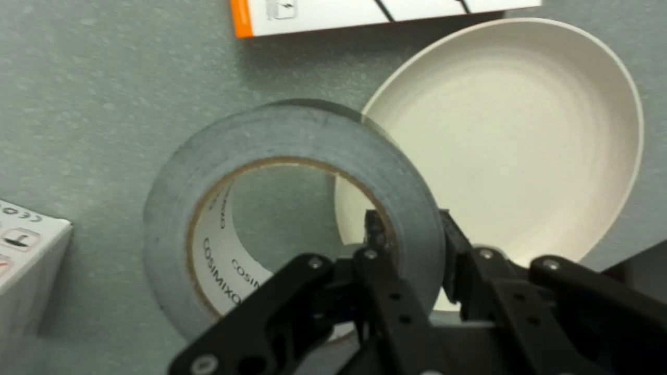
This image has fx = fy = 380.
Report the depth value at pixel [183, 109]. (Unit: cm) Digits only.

28.6

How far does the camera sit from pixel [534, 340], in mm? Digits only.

81

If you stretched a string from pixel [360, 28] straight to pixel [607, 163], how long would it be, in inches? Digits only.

9.4

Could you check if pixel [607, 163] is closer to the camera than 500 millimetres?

Yep.

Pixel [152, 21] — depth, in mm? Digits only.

260

